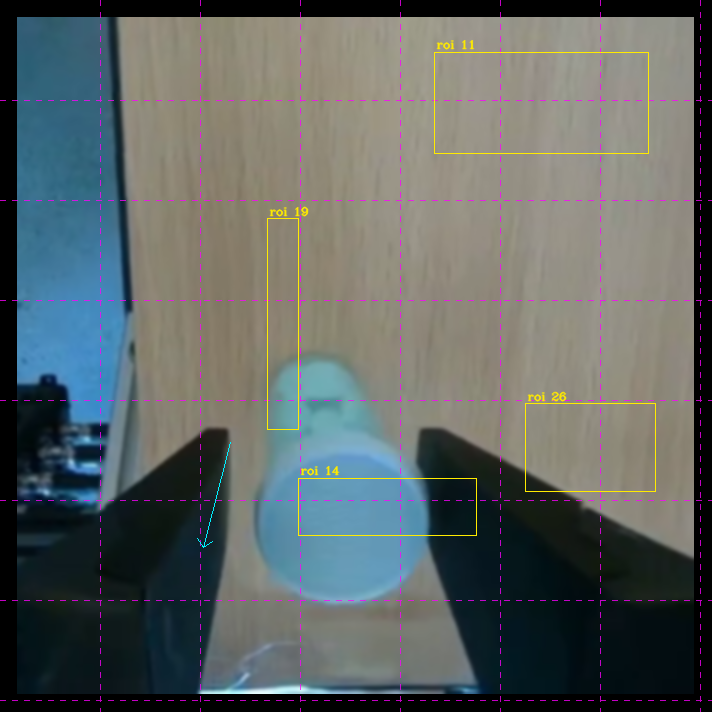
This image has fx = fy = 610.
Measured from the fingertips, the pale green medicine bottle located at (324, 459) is 1.1 inches away.
